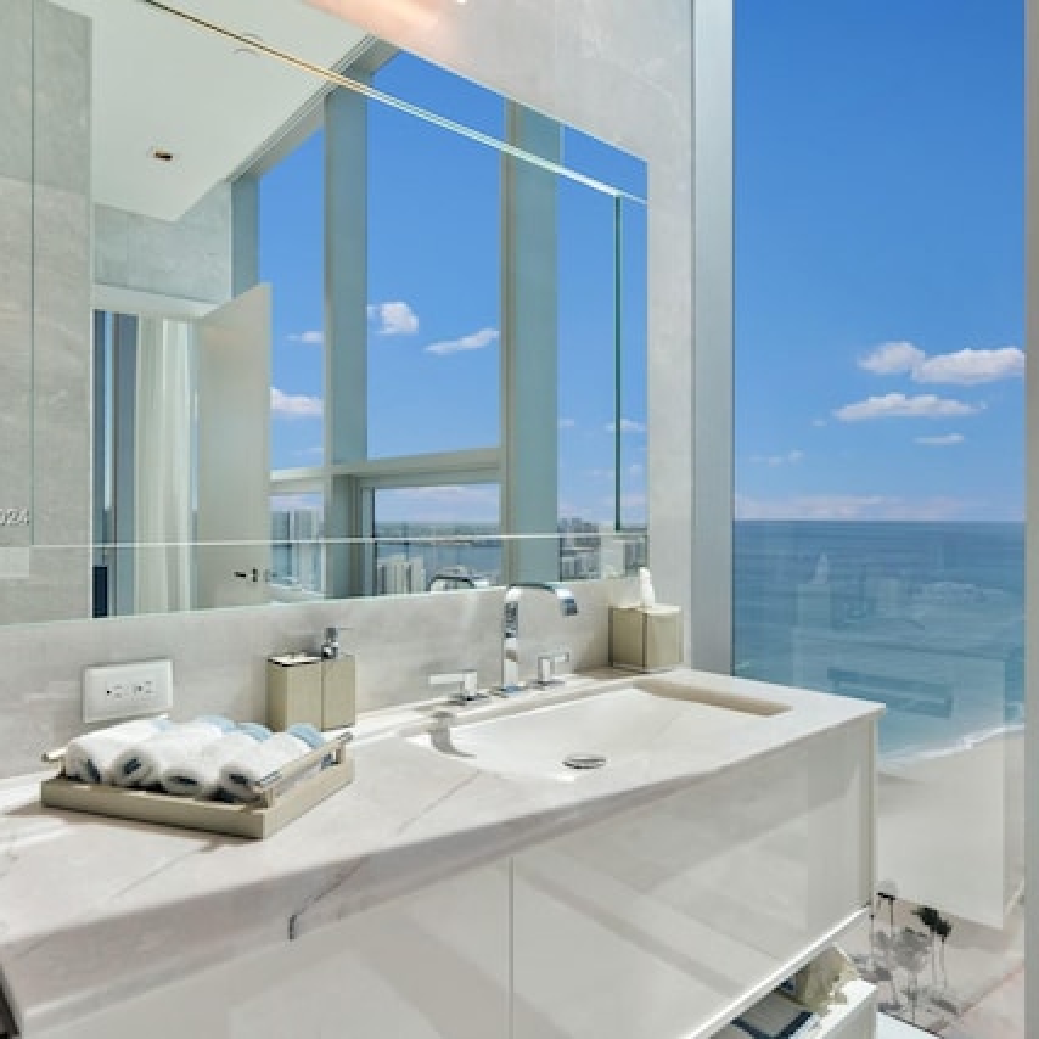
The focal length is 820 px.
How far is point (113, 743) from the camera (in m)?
0.908
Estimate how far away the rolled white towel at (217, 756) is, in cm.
87.4
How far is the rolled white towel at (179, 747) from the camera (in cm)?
89.5
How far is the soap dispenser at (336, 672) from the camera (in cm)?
126.4
